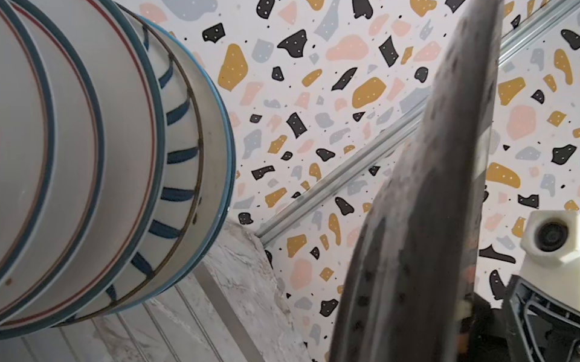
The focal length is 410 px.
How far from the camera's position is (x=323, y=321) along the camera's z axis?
780mm

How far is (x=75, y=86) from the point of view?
0.230 meters

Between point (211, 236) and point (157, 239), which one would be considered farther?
point (211, 236)

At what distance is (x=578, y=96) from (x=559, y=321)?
27.05 inches

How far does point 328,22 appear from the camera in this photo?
616 mm

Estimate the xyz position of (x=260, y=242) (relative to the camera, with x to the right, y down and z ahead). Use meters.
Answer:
(-0.058, 0.122, 0.821)

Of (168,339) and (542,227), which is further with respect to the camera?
(168,339)

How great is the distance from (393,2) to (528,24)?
1.034 feet

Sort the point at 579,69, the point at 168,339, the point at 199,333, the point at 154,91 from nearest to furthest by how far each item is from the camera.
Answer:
the point at 154,91
the point at 168,339
the point at 199,333
the point at 579,69

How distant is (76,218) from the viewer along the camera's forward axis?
21.5 centimetres

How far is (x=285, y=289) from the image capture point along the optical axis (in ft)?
2.769

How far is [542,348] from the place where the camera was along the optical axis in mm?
191

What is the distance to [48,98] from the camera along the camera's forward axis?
20.2cm

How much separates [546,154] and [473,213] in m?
0.788

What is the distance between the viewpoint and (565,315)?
19.0 centimetres

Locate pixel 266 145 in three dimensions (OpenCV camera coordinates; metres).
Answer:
(-0.037, -0.050, 0.731)
